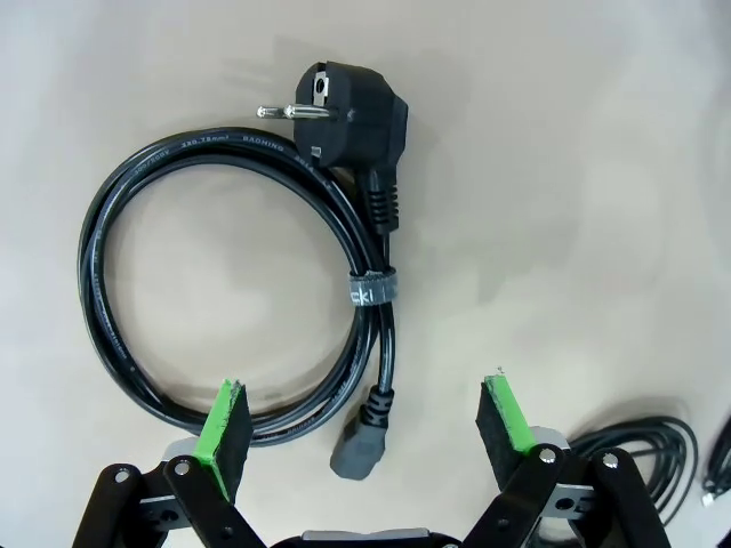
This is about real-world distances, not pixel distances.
Query: Distance between the spot at pixel column 631, row 262 and the spot at pixel column 478, row 228 please
Answer in a sentence.
Result: That's roughly 3.6 inches.
Query: The spot at pixel column 33, row 202 and the spot at pixel column 351, row 46: distance? Tell me briefly.
Result: Looks like 6.7 inches.
Query: how far is it the spot at pixel column 335, row 498 to the spot at pixel column 616, row 461
Tell me briefly.
Result: Approximately 7.1 inches.
